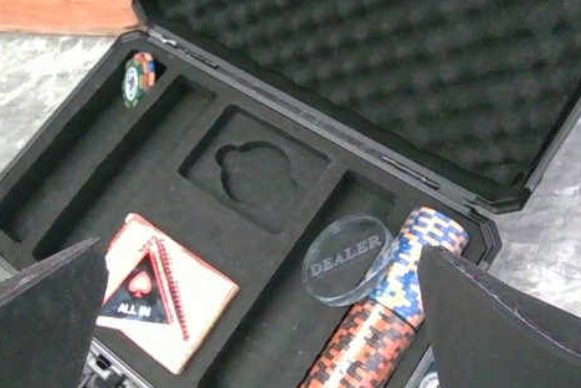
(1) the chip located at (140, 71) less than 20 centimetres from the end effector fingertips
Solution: no
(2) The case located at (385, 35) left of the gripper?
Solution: no
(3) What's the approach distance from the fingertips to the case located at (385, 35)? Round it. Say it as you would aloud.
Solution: twenty-two centimetres
